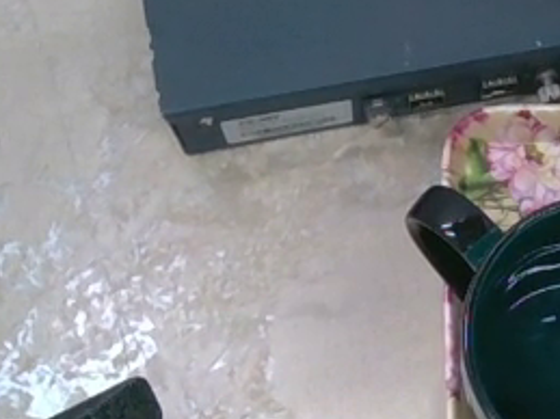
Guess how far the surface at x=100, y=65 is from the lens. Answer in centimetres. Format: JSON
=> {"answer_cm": 40.6}
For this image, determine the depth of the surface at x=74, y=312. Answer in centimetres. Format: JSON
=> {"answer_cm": 37.3}
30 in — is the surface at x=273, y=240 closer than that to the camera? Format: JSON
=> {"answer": true}
